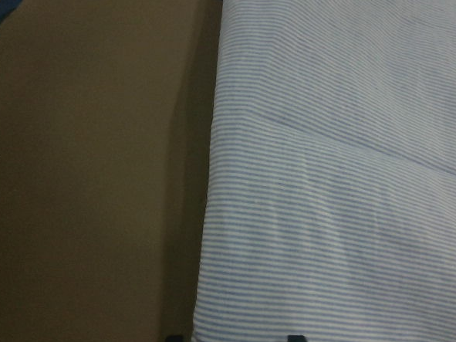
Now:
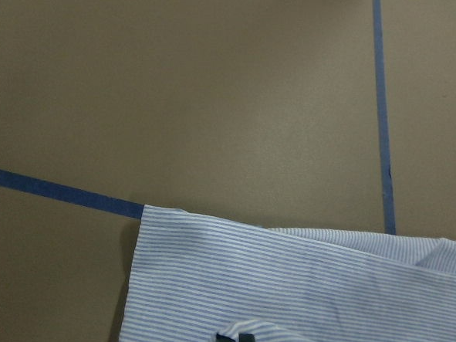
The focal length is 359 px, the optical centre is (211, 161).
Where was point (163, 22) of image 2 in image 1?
out of view
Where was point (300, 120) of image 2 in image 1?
out of view
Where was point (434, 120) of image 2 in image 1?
out of view
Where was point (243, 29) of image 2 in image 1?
out of view
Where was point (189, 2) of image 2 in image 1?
out of view
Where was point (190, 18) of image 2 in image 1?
out of view
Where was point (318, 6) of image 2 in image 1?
out of view
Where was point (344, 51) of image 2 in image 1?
out of view
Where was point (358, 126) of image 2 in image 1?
out of view
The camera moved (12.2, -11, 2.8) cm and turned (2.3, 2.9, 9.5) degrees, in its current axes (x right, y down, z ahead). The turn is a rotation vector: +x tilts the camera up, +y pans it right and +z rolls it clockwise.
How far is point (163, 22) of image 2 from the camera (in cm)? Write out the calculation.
Match in image 1: out of view, so can't triangulate
Estimated depth ≈ 29.4 cm
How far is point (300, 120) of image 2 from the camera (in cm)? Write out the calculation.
Match in image 1: out of view, so can't triangulate
Estimated depth ≈ 28.8 cm
